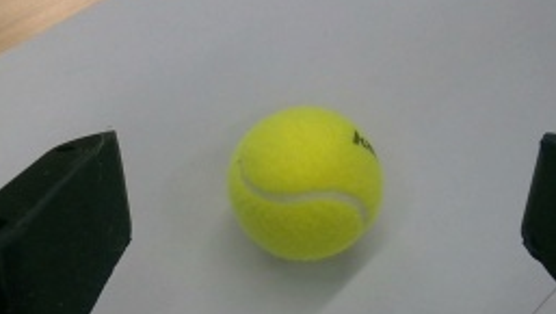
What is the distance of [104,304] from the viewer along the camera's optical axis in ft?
0.687

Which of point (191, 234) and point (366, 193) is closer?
point (366, 193)

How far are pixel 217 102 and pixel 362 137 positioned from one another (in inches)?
4.07

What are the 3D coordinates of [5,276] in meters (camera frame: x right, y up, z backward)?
(-0.037, -0.016, -0.064)

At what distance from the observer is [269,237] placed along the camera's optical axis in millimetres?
184

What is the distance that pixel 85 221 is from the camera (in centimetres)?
8.1

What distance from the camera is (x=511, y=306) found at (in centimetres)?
21.1

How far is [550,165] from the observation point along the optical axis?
0.087 metres

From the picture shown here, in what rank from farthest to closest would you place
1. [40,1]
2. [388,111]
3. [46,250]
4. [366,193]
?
[40,1]
[388,111]
[366,193]
[46,250]

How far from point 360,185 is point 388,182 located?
6.7 cm

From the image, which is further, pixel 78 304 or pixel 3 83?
pixel 3 83

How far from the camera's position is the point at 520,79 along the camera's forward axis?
27.9 cm

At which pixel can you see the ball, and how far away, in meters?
[303, 185], 0.173 meters

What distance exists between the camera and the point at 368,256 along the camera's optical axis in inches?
8.75

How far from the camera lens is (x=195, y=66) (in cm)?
28.0

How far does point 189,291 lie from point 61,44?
0.173 meters

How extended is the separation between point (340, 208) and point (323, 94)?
10.9 centimetres

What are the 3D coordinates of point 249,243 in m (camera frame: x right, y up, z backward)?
(-0.013, -0.042, -0.225)
